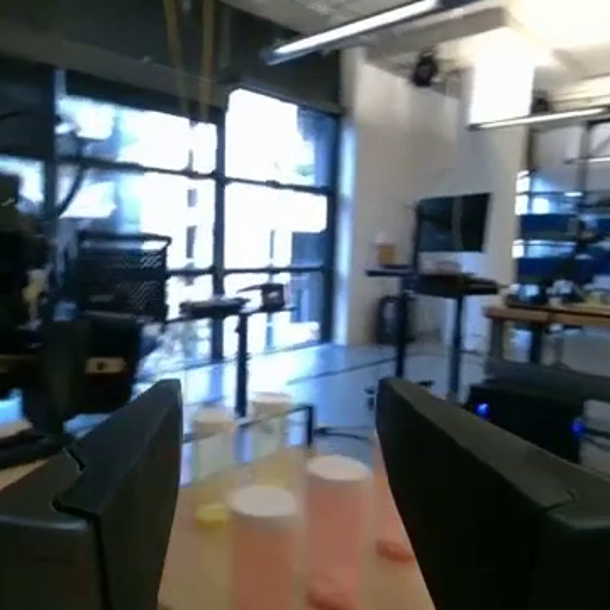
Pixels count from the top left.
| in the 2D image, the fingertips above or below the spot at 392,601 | Above. |
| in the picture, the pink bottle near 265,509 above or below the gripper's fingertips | Below. |
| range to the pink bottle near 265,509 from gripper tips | 10.8 cm. |
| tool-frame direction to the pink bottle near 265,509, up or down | Down. |
